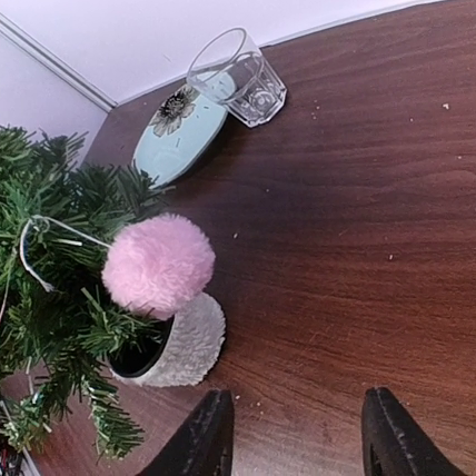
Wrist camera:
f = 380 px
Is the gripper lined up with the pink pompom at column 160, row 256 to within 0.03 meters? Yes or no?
no
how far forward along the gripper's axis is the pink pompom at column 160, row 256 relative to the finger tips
Looking down the gripper's axis, the fingertips are behind the pink pompom at column 160, row 256 by 0.083 meters.
